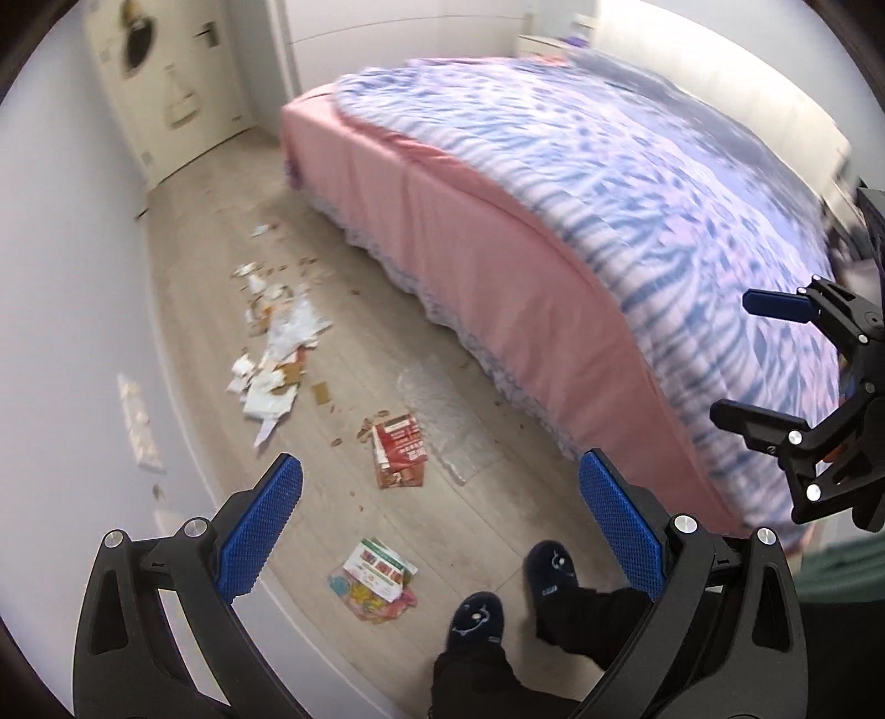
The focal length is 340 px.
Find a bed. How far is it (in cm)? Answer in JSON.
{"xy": [498, 249], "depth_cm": 55.3}
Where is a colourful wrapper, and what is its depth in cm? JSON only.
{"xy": [369, 604], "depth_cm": 61.5}
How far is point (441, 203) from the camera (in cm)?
59.0
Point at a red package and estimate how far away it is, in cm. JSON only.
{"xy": [400, 451], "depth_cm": 80.2}
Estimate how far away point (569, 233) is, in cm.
42.7
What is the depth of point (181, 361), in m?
0.92
